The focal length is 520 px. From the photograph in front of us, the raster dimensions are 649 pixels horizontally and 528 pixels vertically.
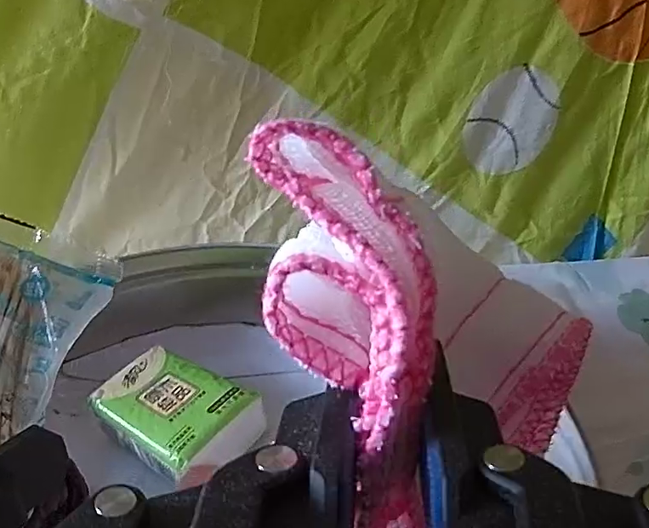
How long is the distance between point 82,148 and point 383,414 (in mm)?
305

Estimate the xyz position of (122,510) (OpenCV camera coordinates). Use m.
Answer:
(-0.032, 0.038, 0.071)

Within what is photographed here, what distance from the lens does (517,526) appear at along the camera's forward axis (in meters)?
0.065

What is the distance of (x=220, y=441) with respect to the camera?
7.87 inches

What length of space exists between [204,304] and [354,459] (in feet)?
0.663

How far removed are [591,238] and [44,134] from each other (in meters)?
0.383

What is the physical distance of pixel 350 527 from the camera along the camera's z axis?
76mm

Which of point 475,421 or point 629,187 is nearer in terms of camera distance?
point 475,421

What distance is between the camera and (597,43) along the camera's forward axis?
26.4cm

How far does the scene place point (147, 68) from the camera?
0.943 feet

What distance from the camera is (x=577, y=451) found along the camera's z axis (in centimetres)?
13.7

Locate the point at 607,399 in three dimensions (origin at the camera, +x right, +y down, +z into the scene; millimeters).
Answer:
(138, 70, 227)

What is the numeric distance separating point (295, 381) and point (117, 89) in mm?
203

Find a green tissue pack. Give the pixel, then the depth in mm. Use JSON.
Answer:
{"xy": [177, 407], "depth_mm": 210}

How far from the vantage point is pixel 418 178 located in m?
0.323

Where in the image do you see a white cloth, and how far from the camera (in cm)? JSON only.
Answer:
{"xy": [343, 284], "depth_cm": 9.3}

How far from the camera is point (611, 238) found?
0.333 m

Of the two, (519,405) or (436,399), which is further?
(519,405)

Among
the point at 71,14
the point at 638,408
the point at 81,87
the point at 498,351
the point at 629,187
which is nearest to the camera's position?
the point at 498,351
